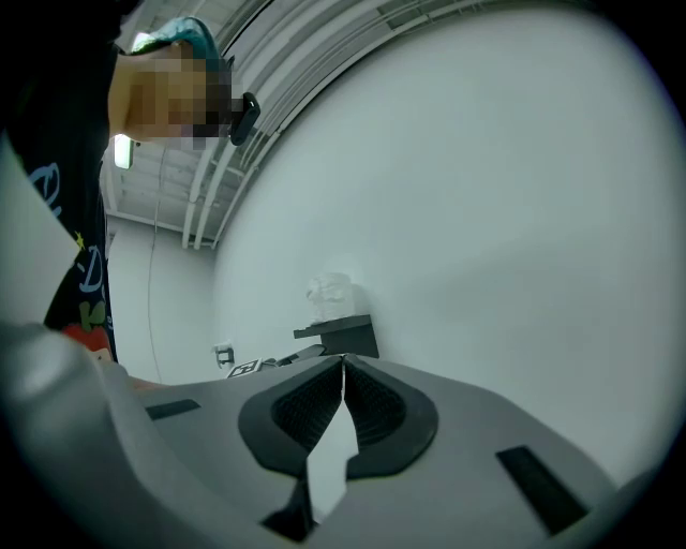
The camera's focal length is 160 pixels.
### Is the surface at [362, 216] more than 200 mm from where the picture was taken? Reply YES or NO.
YES

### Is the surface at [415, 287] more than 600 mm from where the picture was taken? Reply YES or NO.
NO

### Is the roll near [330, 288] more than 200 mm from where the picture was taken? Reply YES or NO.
YES

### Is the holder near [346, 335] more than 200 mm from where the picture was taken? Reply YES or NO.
YES

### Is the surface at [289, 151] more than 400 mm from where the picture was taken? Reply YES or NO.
YES

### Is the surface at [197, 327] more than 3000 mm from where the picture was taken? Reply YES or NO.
NO

